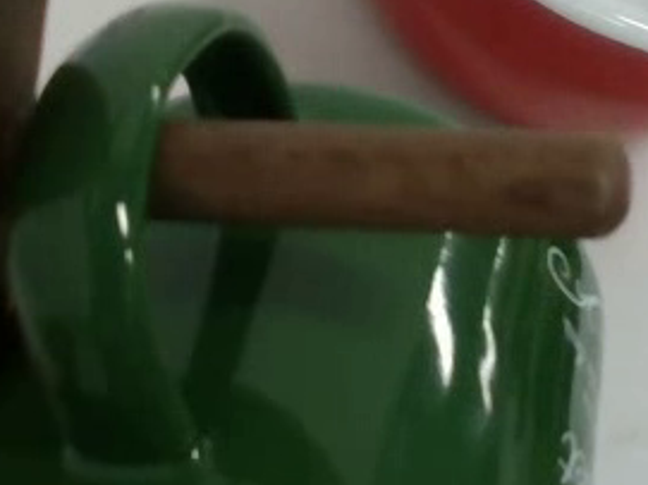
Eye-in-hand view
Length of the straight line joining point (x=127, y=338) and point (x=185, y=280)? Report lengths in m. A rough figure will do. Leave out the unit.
0.02
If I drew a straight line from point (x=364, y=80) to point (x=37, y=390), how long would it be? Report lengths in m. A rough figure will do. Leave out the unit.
0.19
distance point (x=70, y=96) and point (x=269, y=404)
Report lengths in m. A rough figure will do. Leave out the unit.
0.04
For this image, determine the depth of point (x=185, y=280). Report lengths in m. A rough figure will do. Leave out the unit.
0.16
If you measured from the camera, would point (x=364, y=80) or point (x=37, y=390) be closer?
point (x=37, y=390)
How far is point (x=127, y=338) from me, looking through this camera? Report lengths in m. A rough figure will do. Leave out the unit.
0.15
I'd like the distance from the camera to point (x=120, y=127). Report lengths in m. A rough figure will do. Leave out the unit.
0.15
